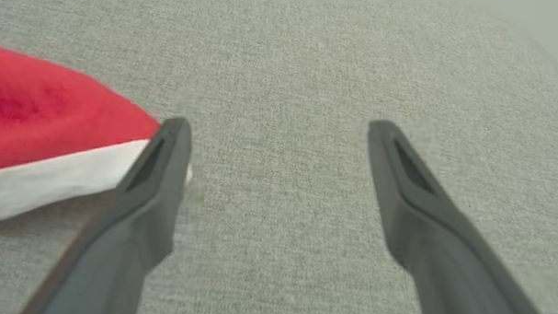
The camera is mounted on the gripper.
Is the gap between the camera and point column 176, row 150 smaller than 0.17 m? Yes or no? Yes
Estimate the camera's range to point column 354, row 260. That's 18.8 cm.
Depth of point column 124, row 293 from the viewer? Roughly 7.4 cm.
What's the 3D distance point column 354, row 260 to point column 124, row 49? 14.7 cm or so.
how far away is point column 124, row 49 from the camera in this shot 22.3 cm from the camera.
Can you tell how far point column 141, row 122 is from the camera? It's 16.2 cm away.
